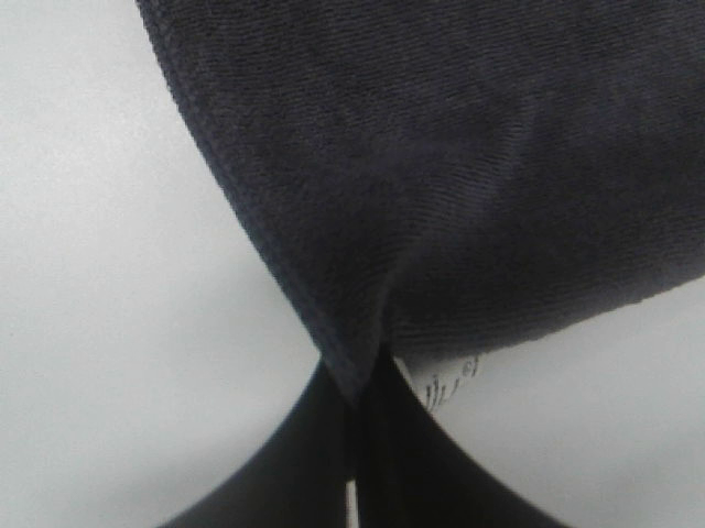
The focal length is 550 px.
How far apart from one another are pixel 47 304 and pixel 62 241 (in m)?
0.02

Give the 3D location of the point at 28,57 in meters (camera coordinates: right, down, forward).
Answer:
(-0.080, -0.046, 0.137)

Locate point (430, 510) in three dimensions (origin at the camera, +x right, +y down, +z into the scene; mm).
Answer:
(9, 30, 63)

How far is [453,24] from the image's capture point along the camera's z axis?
0.525 ft

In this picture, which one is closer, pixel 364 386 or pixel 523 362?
pixel 364 386

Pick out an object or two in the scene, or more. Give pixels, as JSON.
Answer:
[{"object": "small white tag", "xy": [441, 385]}]

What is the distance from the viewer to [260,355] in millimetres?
152

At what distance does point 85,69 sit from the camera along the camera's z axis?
0.14 m

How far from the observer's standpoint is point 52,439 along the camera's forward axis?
0.15 metres

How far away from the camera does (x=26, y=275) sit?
14.1cm

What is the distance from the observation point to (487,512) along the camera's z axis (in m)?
0.06

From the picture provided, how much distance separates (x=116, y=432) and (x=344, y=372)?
8.2 cm

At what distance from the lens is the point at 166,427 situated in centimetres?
15.0

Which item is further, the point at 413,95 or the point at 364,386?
the point at 413,95

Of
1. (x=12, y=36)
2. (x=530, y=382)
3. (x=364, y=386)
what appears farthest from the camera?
(x=530, y=382)

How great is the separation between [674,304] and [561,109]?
0.234 ft

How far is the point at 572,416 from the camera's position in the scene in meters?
0.17

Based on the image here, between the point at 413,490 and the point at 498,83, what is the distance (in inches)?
4.99
